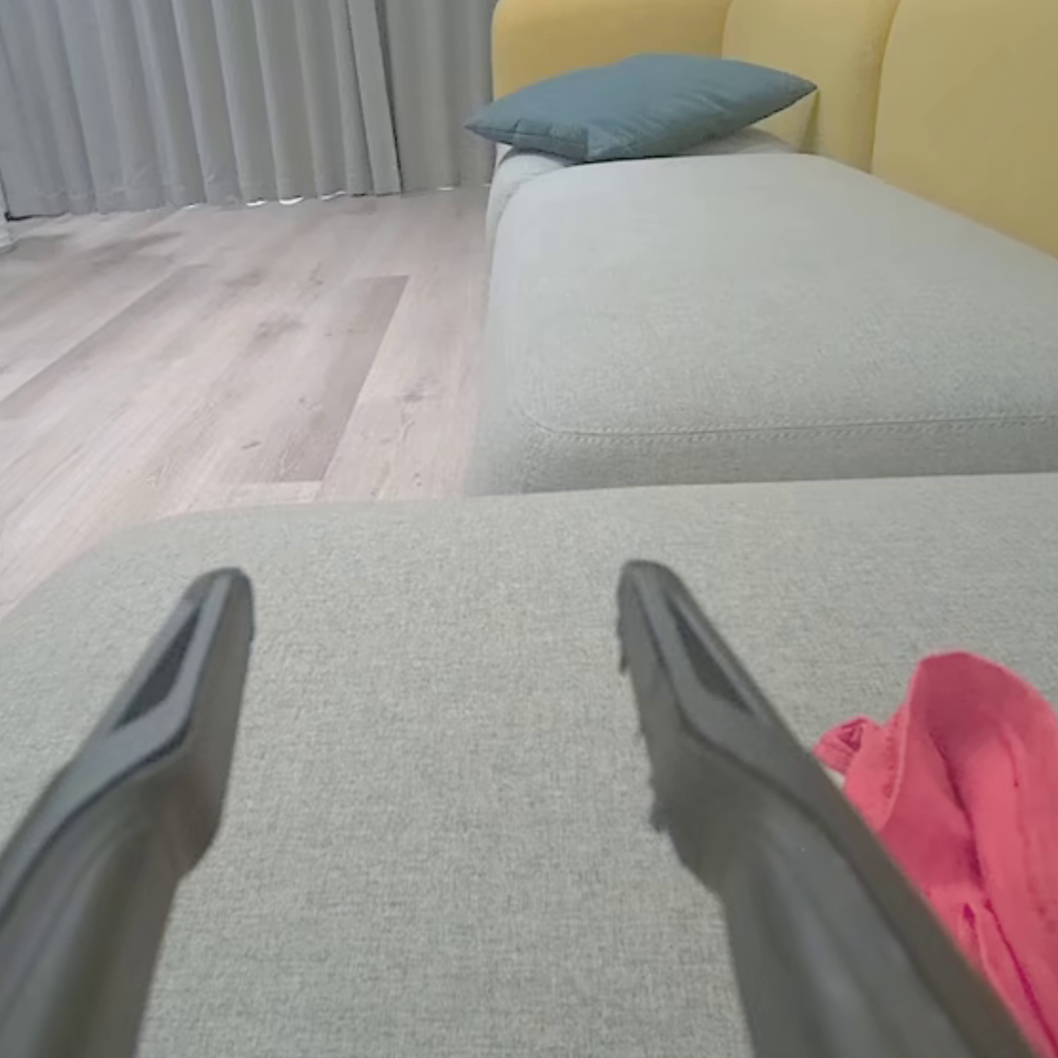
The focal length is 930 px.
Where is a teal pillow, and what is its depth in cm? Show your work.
Pixel: (635, 109)
Edge pixels: (468, 128), (811, 85)
Apparent span = √((811 − 468)² + (128 − 85)²) = 346 px
True span ≈ 64.2 cm
Distance from the camera = focal length × true span ÷ apparent span = 930 × 64.2 ÷ 346 = 172.6 cm
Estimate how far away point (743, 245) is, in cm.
90.8
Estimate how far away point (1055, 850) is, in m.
0.183
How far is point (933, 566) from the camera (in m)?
0.371
